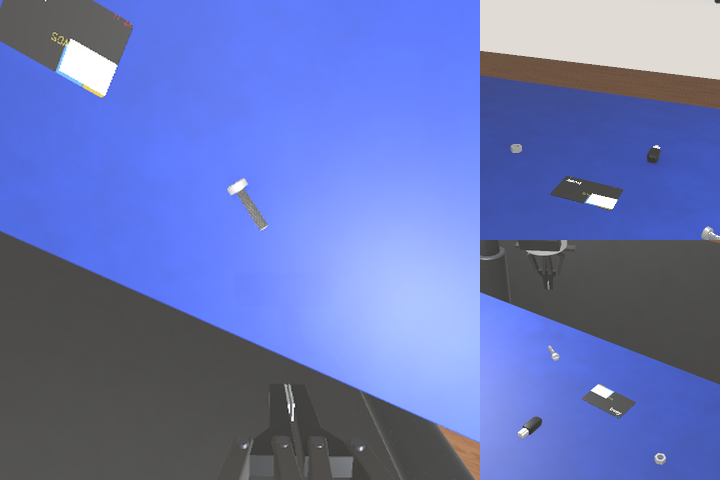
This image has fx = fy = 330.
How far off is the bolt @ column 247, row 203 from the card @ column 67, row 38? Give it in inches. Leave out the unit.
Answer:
6.7
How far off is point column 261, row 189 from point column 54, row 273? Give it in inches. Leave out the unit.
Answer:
32.1
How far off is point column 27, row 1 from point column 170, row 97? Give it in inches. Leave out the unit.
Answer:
4.5
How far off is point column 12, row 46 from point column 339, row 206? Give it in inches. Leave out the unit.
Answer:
10.3
